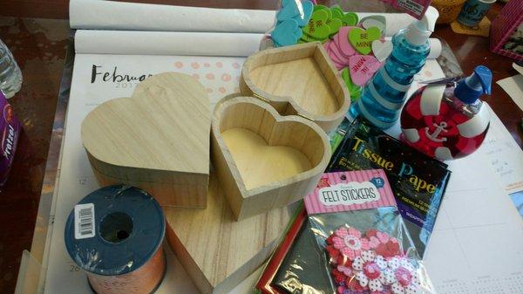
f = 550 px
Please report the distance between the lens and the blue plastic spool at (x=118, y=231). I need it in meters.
0.553

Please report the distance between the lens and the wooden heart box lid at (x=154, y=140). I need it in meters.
0.551

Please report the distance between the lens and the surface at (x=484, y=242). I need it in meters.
0.680

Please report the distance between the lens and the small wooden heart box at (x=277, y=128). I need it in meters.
0.612

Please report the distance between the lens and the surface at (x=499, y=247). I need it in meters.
0.680

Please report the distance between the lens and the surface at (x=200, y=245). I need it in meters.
0.566

